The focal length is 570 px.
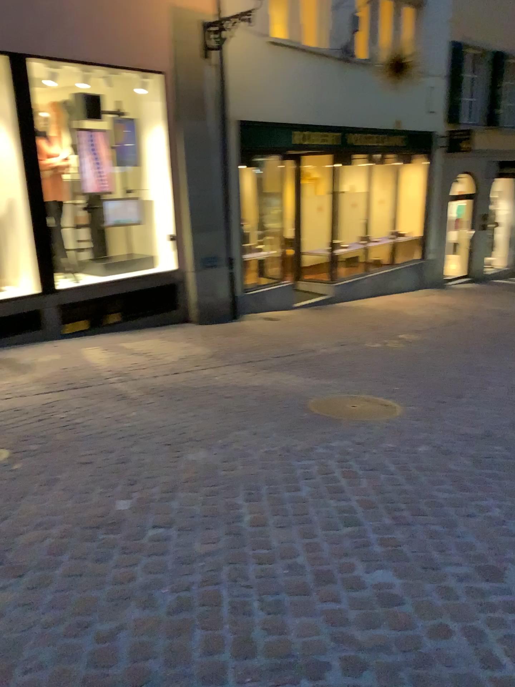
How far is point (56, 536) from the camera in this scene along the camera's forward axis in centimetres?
236

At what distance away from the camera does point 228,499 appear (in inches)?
107

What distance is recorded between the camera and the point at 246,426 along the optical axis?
375 centimetres

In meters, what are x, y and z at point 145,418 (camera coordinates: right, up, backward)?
(-0.77, -0.57, -3.92)

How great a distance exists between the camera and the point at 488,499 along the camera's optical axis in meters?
2.74

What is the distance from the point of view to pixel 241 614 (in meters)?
1.89

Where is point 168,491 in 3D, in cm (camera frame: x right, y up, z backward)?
(-43, -76, -279)

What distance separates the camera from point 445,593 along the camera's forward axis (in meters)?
2.04

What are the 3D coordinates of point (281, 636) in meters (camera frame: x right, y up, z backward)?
(0.08, -0.95, -1.80)

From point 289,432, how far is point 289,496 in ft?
3.01

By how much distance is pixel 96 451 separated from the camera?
10.8 ft

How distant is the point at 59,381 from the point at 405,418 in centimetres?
292

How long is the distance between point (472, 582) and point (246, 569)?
0.83 metres

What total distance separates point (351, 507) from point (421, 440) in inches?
42.1

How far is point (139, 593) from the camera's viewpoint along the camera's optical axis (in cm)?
200

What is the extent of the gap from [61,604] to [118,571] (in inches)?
9.4

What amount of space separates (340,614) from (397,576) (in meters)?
0.33

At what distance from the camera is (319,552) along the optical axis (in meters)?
2.28
